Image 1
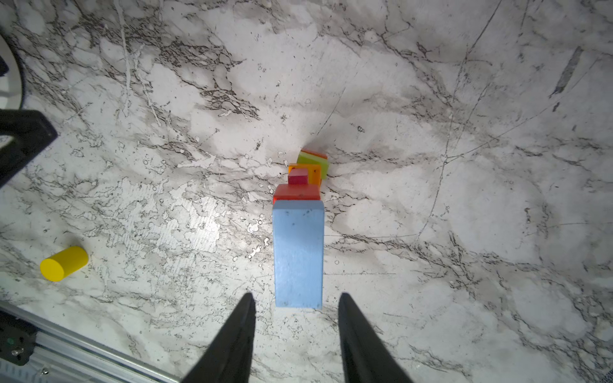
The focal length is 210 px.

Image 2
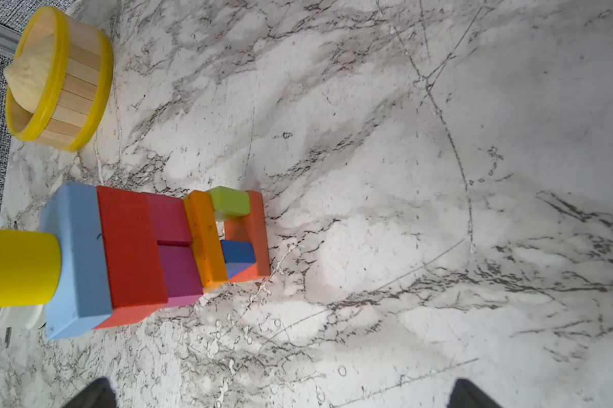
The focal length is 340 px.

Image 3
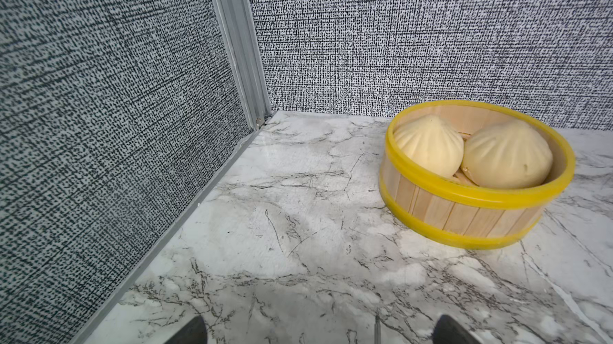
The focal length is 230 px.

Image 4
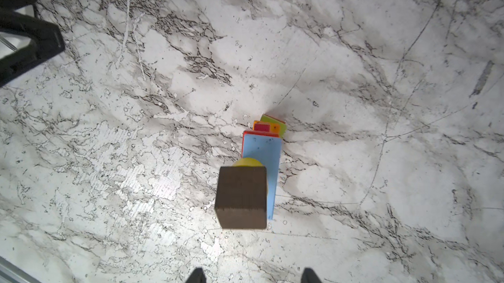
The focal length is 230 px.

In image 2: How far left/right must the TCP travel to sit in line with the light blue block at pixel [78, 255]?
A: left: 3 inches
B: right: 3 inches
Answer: A: left: 3 inches
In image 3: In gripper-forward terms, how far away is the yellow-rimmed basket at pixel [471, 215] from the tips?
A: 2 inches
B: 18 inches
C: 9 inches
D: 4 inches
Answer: D: 4 inches
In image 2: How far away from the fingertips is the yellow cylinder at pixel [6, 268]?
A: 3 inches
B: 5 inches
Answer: B: 5 inches
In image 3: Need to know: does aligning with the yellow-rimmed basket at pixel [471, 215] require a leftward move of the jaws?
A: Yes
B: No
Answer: B: No
